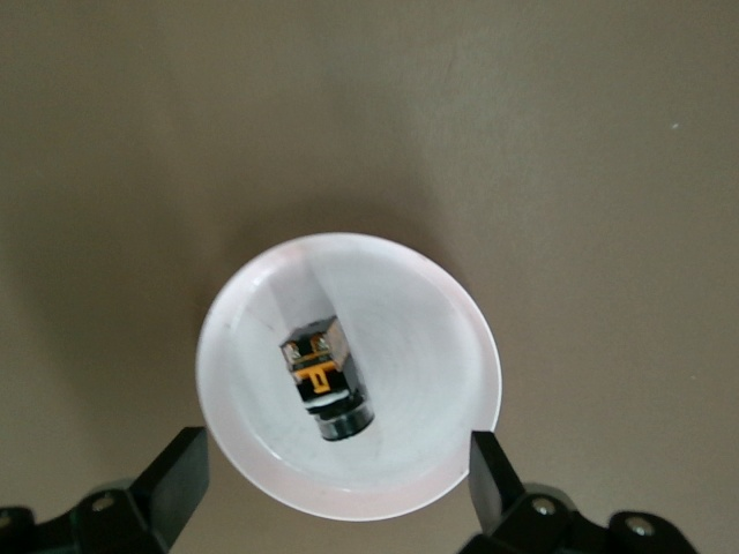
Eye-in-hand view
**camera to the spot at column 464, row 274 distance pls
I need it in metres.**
0.267 m from the camera.

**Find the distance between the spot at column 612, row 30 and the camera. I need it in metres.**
It's roughly 0.233 m from the lens.

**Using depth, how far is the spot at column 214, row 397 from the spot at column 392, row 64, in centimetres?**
Around 22.9 cm, point to point.

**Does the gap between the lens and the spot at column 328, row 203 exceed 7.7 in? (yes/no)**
Yes.

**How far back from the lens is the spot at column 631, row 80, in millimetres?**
About 237 mm from the camera.

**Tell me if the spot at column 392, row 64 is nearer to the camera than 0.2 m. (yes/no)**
No.

